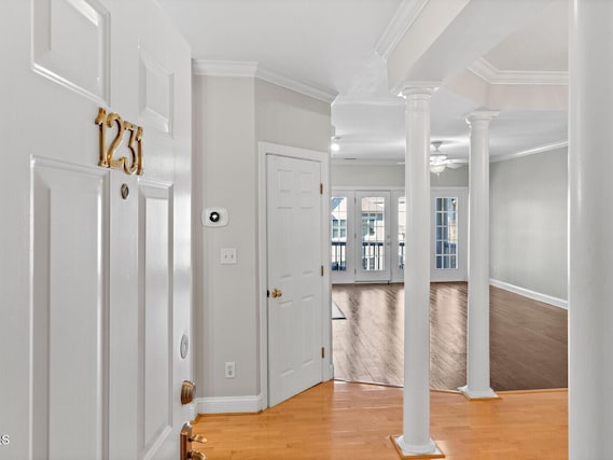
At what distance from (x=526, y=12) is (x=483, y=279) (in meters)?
2.46

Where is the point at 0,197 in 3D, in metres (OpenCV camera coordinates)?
(-0.36, -0.04, 0.57)

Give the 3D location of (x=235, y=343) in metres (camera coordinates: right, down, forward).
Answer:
(-0.53, 0.85, 3.56)

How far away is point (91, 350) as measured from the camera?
79cm

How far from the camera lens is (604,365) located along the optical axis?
3.76 ft

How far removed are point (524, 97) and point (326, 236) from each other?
6.85ft

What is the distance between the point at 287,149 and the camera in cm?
380

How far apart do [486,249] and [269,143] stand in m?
1.99

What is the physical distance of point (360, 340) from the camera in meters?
5.64

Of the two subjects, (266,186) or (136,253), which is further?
(266,186)

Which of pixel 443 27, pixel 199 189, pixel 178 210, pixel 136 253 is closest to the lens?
pixel 136 253

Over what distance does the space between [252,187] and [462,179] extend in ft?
25.5

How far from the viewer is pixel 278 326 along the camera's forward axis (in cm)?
377

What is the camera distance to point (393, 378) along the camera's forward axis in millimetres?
4343

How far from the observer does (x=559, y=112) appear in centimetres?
436

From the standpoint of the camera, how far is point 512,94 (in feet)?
13.2

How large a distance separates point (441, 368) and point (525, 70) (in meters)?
2.81

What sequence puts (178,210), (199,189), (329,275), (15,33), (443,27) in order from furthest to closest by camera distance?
1. (329,275)
2. (199,189)
3. (443,27)
4. (178,210)
5. (15,33)

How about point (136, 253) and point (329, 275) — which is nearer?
point (136, 253)

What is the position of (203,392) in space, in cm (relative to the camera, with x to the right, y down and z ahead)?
(-77, 121, 354)

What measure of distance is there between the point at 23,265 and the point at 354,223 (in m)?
9.59

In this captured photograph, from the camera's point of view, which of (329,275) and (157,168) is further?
(329,275)

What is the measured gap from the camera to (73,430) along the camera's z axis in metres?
0.73
